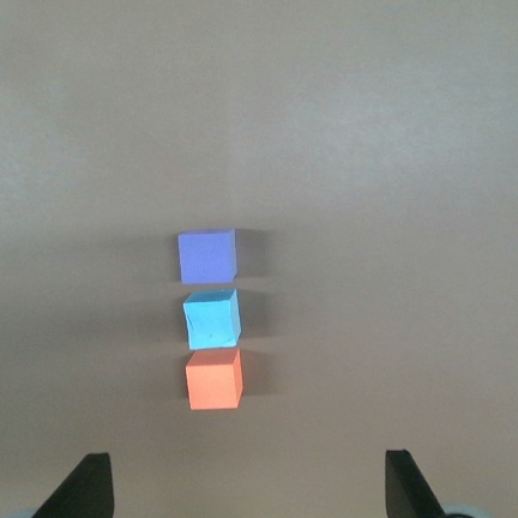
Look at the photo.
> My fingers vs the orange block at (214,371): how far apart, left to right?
0.07 meters to the left
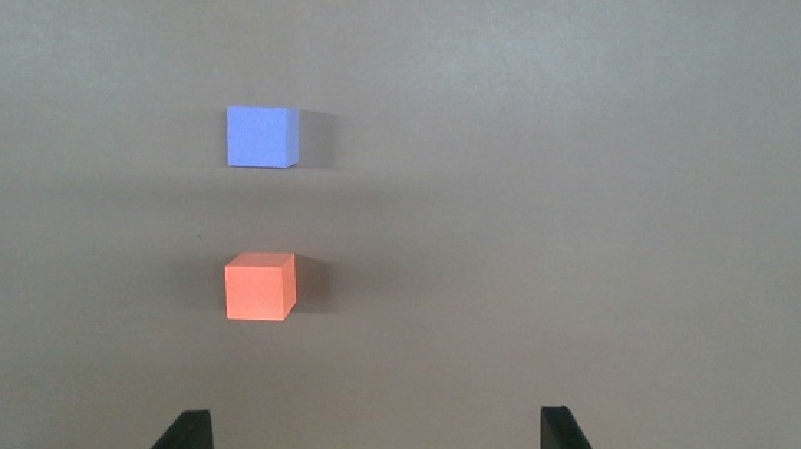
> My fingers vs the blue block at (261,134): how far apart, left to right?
0.14 meters to the left
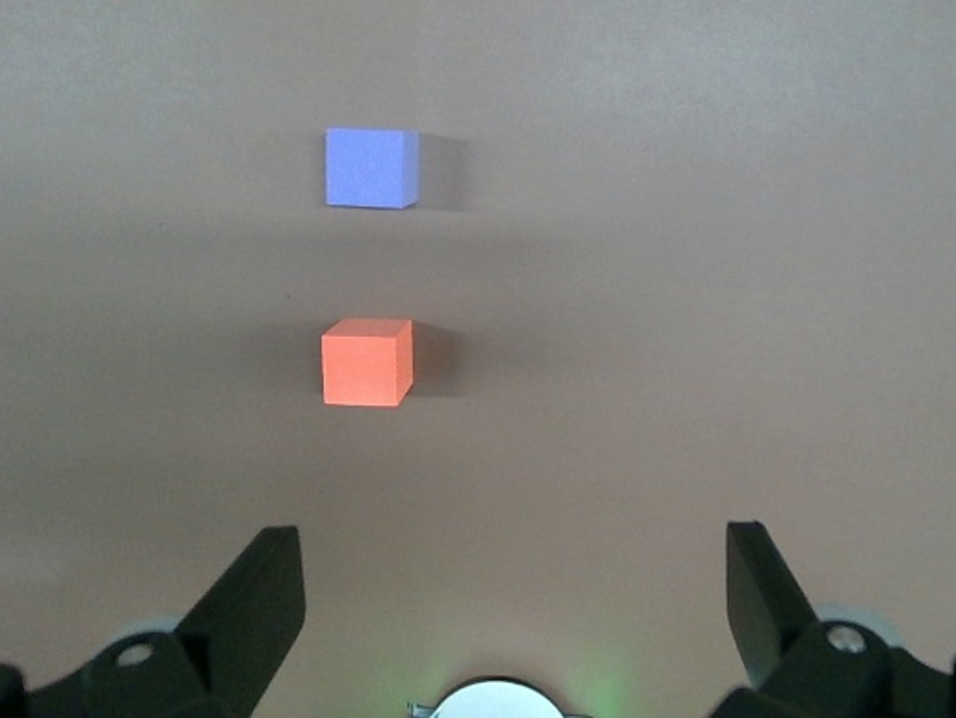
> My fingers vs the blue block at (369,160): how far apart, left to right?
0.14 meters to the left
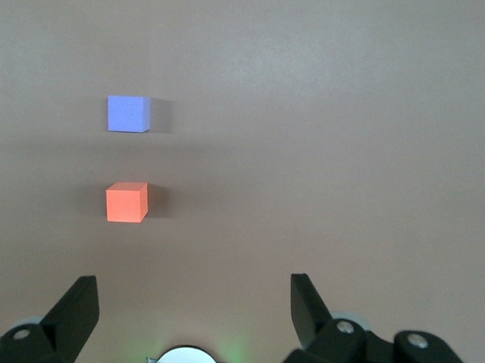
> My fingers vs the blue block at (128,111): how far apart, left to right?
0.14 meters to the left
